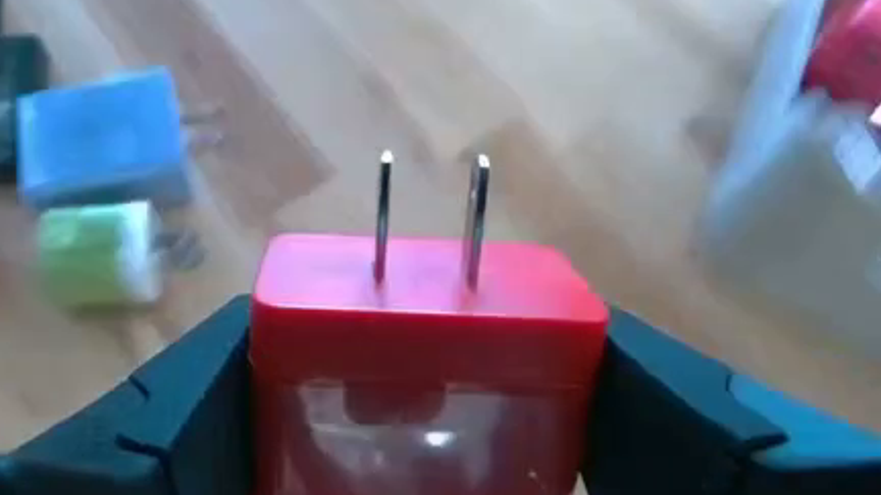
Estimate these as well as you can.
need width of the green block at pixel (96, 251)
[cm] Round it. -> 4
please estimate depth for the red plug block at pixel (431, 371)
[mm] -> 82
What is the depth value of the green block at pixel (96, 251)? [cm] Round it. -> 21
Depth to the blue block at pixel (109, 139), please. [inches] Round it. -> 9
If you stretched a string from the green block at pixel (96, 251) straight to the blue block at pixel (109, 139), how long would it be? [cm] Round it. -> 5
